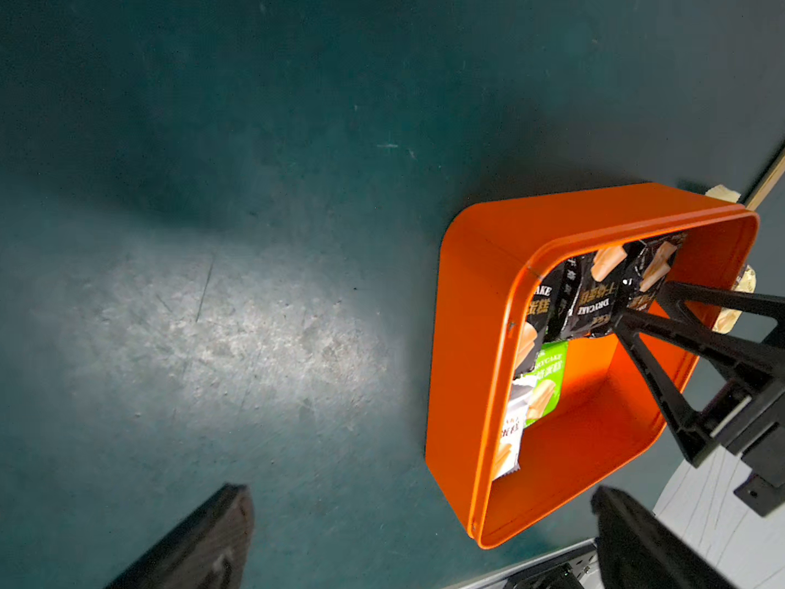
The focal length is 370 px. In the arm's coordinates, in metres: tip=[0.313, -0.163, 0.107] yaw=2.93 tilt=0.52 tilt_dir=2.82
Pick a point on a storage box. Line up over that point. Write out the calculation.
Storage box: at (471, 336)
Going straight down, the gripper lands at: (320, 326)
Error right in the image: about 0.058 m
Error up in the image: about -0.004 m
Image right, in the arm's axes = (cos(yaw), sin(yaw)) = (cos(2.93), sin(2.93)) = (-0.978, 0.210)
Image up, in the arm's axes = (-sin(yaw), cos(yaw)) = (-0.210, -0.978)
Move = error right * image right + error up * image up = 0.058 * (-0.978, 0.210) + (-0.004) * (-0.210, -0.978) = (-0.056, 0.016) m
Goal = tip + move = (0.313, -0.163) + (-0.056, 0.016) = (0.257, -0.147) m
Length of the move = sqrt((-0.056)^2 + 0.016^2) = 0.058 m
Lined up to begin with (within 0.02 m)? 0.058 >= 0.02, so no
